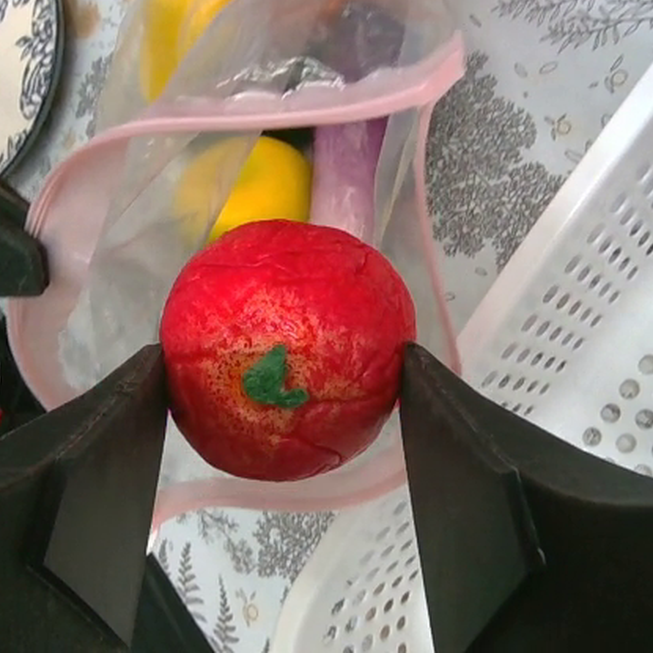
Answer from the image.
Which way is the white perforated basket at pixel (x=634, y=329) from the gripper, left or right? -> right
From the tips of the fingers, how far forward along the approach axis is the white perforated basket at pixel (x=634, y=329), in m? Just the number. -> 0.06
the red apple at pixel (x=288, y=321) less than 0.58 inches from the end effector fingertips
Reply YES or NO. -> NO
